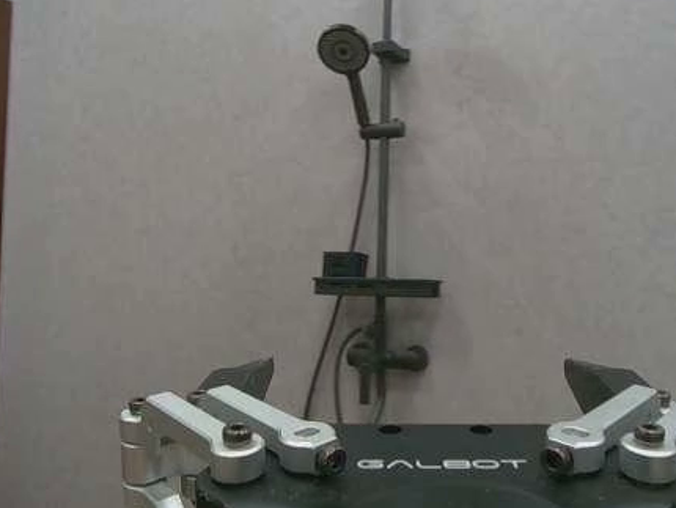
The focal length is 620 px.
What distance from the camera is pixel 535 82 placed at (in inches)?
52.59

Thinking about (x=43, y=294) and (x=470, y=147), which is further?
(x=43, y=294)

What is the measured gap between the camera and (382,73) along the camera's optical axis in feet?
4.764

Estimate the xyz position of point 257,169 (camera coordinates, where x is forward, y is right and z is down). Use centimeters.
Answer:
(166.5, -21.3, -22.8)

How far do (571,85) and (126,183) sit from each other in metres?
1.279

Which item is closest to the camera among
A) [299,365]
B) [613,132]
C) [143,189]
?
[613,132]

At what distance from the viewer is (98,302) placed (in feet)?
6.238

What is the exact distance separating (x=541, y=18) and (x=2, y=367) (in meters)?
1.878

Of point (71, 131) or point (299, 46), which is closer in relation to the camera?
point (299, 46)

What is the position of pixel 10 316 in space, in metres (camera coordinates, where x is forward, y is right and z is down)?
(2.074, -1.046, 0.199)

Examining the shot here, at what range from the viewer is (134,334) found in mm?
1831

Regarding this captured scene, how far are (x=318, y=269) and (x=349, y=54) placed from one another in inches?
21.02

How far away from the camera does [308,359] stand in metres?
1.567

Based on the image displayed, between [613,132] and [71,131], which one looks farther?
[71,131]

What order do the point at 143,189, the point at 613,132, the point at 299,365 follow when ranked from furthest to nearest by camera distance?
the point at 143,189 → the point at 299,365 → the point at 613,132

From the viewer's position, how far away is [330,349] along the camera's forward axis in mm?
1535

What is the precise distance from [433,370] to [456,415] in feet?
0.372

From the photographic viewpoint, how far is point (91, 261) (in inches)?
75.59

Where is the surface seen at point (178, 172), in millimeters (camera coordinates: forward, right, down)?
(1787, -449, -234)

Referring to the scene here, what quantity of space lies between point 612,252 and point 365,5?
0.855 meters

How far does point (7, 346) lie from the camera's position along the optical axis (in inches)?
79.34

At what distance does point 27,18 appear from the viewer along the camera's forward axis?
6.922 feet

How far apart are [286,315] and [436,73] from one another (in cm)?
70.9
